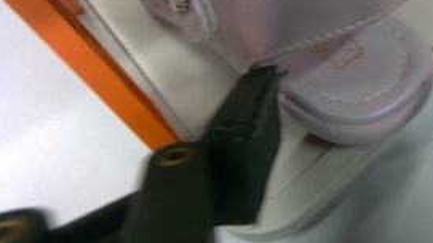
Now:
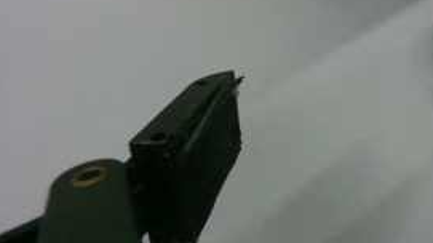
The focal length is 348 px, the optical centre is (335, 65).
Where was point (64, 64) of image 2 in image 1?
out of view
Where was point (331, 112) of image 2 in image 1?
out of view
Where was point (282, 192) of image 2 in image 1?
out of view
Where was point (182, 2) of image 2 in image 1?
out of view
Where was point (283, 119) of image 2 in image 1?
out of view
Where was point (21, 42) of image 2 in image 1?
out of view
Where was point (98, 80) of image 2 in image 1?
out of view
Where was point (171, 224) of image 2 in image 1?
on the gripper
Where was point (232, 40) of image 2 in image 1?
out of view
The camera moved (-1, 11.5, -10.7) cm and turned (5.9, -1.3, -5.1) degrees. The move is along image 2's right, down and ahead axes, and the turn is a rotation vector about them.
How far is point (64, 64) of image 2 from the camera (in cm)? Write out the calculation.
In image 1: out of view, so can't triangulate
Estimated depth ≈ 17.4 cm
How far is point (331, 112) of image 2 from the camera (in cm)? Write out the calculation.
In image 1: out of view, so can't triangulate
Estimated depth ≈ 15.1 cm
